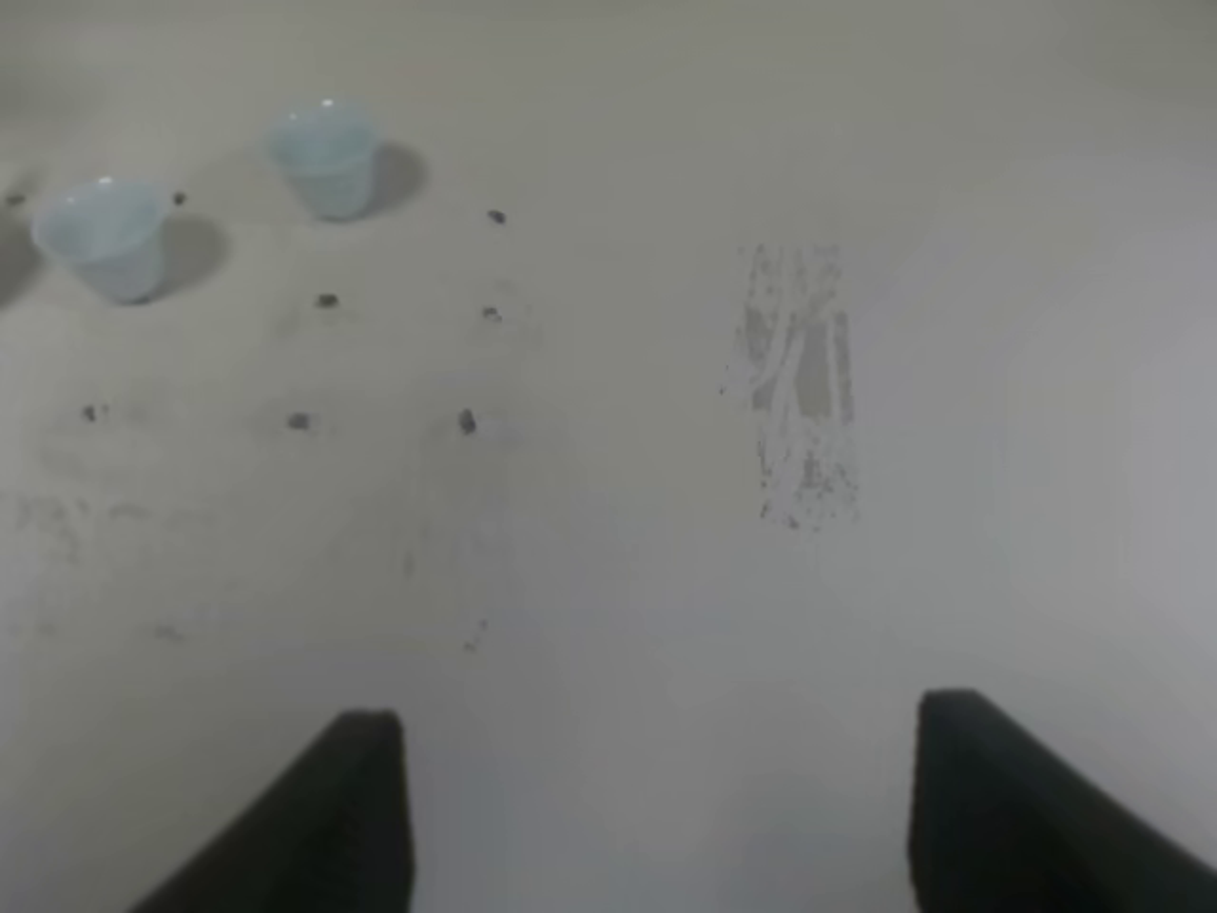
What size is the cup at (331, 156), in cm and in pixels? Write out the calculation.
Real span ≈ 5.7 cm
Endpoints: (299, 108), (365, 207)
Span in the image = √((365 - 299)² + (207 - 108)²) = 119 px
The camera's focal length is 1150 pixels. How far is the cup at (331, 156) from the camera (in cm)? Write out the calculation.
Distance = focal length × real span / span in the image = 1150 × 5.7 / 119 = 55.1 cm
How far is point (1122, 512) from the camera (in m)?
0.445
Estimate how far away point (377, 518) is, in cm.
44.9
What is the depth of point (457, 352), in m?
0.509
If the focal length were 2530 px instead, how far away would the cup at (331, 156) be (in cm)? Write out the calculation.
Distance = focal length × real span / span in the image = 2530 × 5.7 / 119 = 121.2 cm
